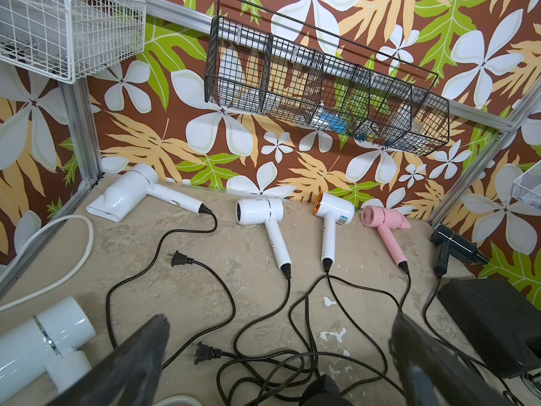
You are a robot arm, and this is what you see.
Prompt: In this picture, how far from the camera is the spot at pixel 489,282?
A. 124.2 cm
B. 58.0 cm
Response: B

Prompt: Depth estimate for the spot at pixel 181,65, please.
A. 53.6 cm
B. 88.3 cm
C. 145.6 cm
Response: A

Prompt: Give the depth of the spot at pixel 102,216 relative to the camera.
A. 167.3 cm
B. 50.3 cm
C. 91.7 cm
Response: B

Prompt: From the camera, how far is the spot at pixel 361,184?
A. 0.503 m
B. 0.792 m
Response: B

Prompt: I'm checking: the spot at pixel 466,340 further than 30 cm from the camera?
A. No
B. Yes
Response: B

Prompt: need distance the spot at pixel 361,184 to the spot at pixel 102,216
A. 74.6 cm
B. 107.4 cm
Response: A

